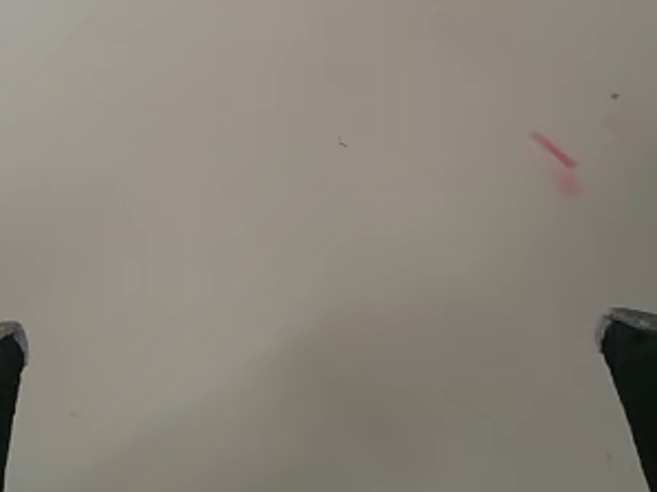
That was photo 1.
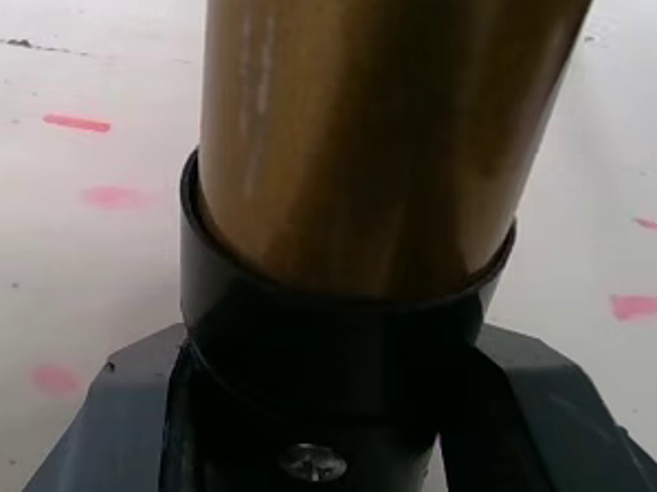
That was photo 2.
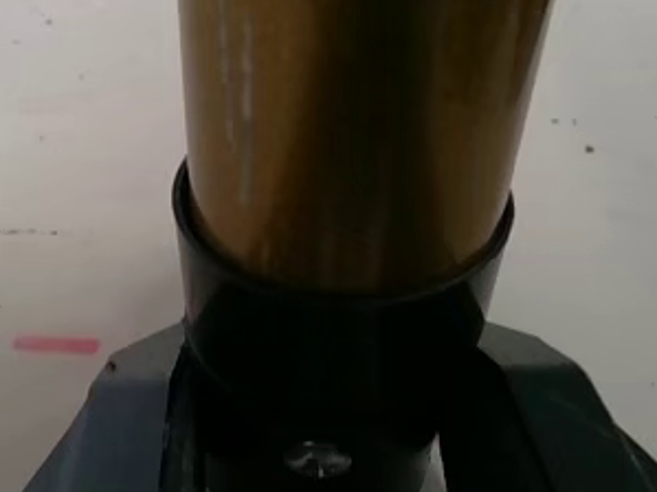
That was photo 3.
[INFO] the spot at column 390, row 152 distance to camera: 2.5 inches
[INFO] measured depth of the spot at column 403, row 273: 2.7 inches
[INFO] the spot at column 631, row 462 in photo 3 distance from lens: 2.7 inches
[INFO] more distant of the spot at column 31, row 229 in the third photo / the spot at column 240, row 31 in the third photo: The spot at column 31, row 229 in the third photo
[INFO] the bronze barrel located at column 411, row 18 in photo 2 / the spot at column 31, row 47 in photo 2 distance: 4.8 inches
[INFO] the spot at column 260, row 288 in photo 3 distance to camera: 2.8 inches
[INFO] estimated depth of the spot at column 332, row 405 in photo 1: 6.4 inches
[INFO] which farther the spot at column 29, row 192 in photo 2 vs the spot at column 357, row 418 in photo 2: The spot at column 29, row 192 in photo 2
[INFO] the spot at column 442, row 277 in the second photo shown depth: 2.9 inches
